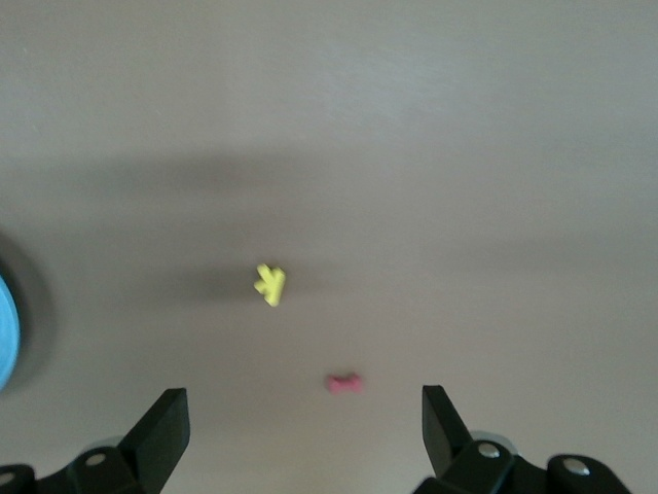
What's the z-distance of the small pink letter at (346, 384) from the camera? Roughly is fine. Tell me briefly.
Maybe 41 centimetres.
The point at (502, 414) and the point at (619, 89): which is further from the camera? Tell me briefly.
I'd go with the point at (502, 414).
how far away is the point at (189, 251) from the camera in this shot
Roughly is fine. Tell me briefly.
Maybe 36 centimetres.
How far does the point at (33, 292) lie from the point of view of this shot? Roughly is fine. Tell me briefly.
That's 36 centimetres.
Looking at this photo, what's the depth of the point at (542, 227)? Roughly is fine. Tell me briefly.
About 38 centimetres from the camera.
